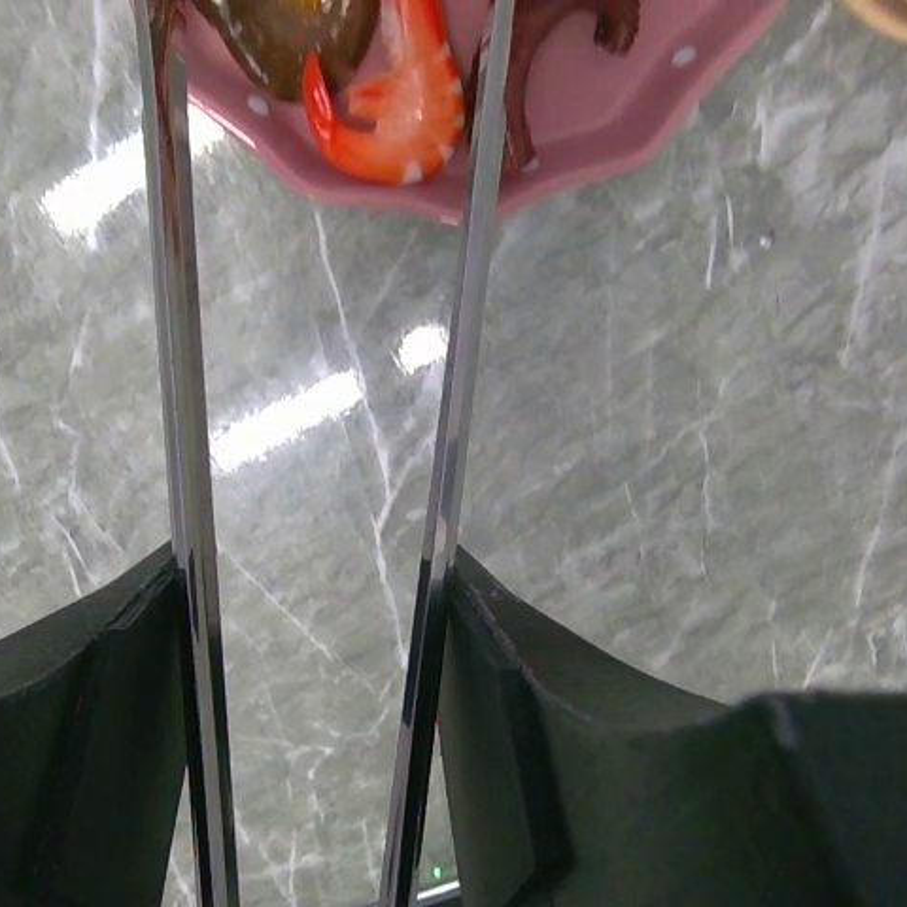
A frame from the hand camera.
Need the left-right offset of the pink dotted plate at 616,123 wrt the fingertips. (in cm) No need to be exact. right 8
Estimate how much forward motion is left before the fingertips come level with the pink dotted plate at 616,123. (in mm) 137
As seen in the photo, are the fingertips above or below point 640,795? above
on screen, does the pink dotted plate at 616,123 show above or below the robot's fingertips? above
